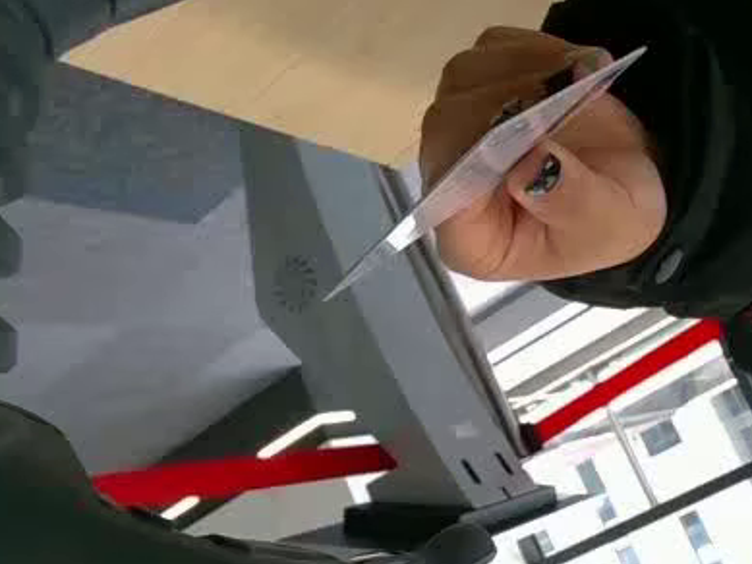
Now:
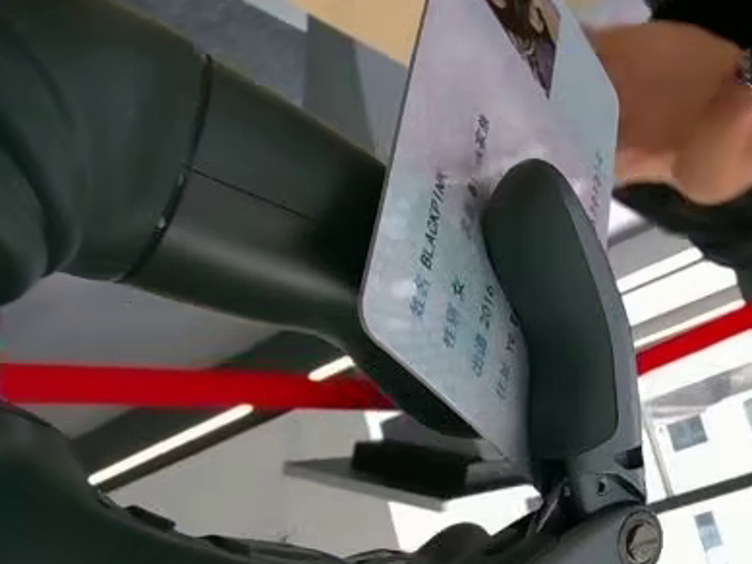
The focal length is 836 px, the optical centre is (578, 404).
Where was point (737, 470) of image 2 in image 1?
[716, 471]
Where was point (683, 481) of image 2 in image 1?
[664, 487]
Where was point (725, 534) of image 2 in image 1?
[712, 531]
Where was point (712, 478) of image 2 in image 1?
[693, 481]
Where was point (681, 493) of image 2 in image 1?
[664, 501]
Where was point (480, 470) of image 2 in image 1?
[474, 517]
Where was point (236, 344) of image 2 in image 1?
[202, 417]
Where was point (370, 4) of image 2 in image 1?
[311, 108]
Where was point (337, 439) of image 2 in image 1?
[317, 497]
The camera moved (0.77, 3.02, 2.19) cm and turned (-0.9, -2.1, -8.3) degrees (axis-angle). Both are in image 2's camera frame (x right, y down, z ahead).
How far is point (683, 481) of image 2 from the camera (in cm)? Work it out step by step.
Same point in image 1: (664, 487)
Lens distortion: small
Corrected for the turn = (664, 487) rotated by (0.9, 2.1, 8.3) degrees = (683, 488)
Disparity in y = 488 − 481 = 7 px, too small to triangulate
Depth by eye ≈ 384.0 cm
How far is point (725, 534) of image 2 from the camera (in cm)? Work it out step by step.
Same point in image 1: (712, 531)
Lens distortion: small
Corrected for the turn = (712, 531) rotated by (0.9, 2.1, 8.3) degrees = (724, 539)
Disparity in y = 539 − 534 = 5 px, too small to triangulate
Depth by eye ≈ 372.6 cm
